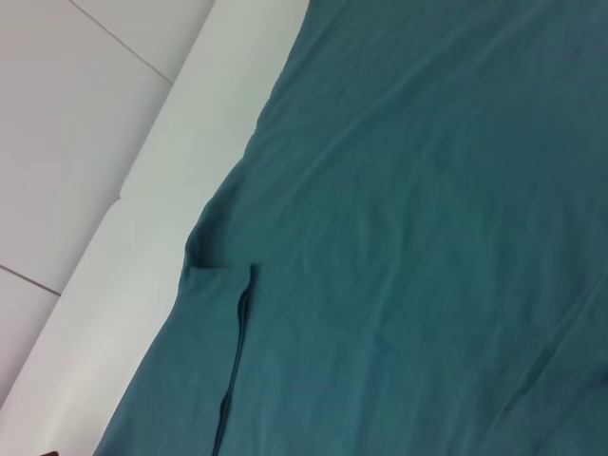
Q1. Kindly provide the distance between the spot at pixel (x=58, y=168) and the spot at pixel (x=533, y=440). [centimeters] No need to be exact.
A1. 73 cm

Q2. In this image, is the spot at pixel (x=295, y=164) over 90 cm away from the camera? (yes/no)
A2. no

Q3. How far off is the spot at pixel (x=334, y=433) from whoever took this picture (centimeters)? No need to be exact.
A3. 35 cm

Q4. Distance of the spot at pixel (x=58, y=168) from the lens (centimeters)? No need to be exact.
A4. 81 cm

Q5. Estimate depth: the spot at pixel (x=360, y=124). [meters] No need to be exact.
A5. 0.50 m

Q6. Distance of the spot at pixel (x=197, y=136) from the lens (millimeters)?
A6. 752 mm

